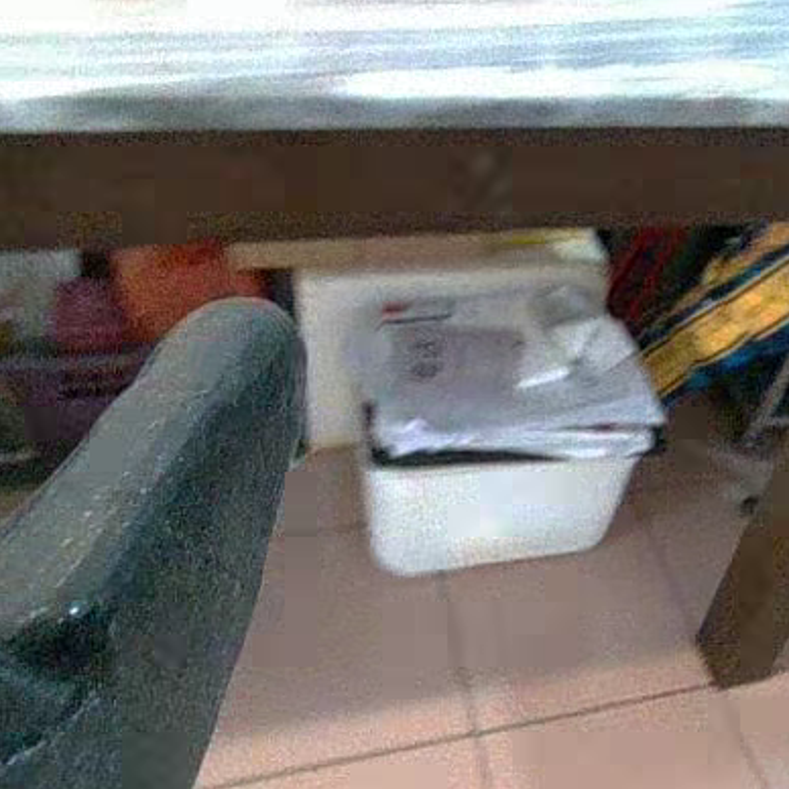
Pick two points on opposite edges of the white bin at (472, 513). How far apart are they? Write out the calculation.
True span ≈ 28.8 cm
Edges: (366, 509), (612, 520)
Span in pixels = √((612 − 366)² + (520 − 509)²) = 246 px
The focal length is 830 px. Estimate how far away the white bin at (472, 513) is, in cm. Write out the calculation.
Depth = focal length × true span ÷ span in pixels = 830 × 28.8 ÷ 246 = 97.2 cm
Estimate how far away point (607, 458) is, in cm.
87.2
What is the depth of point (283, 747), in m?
0.804
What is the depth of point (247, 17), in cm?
37.0
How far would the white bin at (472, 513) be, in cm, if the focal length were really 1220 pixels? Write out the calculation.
Depth = focal length × true span ÷ span in pixels = 1220 × 28.8 ÷ 246 = 142.8 cm
